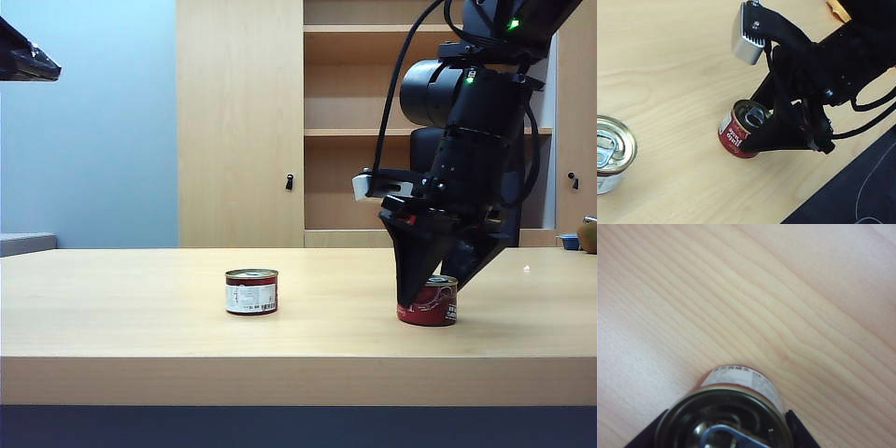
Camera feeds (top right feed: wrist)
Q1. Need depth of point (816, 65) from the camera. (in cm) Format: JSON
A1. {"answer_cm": 37.5}

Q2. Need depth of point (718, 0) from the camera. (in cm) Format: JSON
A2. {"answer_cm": 67.0}

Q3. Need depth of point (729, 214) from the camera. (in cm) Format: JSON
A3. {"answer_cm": 39.0}

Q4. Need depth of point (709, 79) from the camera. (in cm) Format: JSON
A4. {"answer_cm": 51.6}

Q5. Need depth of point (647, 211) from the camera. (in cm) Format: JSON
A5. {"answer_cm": 34.6}

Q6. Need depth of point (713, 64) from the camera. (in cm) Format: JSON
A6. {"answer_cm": 54.2}

